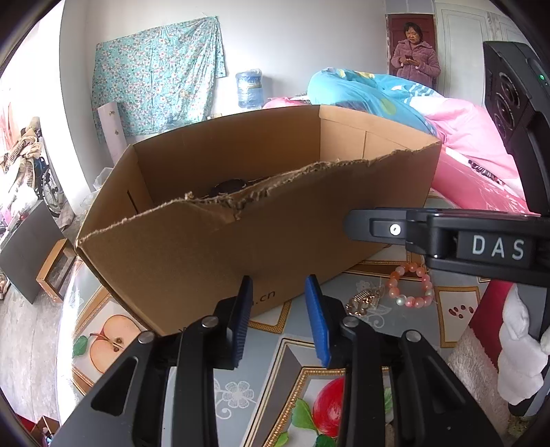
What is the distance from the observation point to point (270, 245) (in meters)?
0.12

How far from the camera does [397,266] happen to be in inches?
6.99

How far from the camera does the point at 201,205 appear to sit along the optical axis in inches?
3.51

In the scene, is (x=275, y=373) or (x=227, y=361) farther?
(x=275, y=373)

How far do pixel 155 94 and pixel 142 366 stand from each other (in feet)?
7.14

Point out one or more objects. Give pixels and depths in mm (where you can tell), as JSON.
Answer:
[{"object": "water bottle", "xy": [249, 88]}, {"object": "pink bead bracelet", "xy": [411, 287]}, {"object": "cardboard box", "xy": [241, 241], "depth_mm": 111}, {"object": "fruit-patterned tablecloth", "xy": [275, 347], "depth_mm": 139}, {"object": "floral cloth", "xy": [158, 72], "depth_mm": 1295}, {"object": "person", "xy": [414, 57]}]

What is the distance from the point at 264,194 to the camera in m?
0.10

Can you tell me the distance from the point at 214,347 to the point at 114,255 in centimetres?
6.5

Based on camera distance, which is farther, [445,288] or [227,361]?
[445,288]

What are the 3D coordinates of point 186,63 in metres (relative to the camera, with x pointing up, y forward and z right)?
(1.554, 1.355, -0.815)

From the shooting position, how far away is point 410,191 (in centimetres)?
16.3

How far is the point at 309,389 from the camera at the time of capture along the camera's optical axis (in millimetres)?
113

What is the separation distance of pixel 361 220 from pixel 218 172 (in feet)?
0.77

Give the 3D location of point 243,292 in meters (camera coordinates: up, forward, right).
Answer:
(-0.031, 0.106, -0.016)

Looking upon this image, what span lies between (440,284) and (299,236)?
0.17 metres

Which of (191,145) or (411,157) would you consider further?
(191,145)

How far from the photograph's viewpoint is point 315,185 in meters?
0.11

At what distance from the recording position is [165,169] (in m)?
0.25
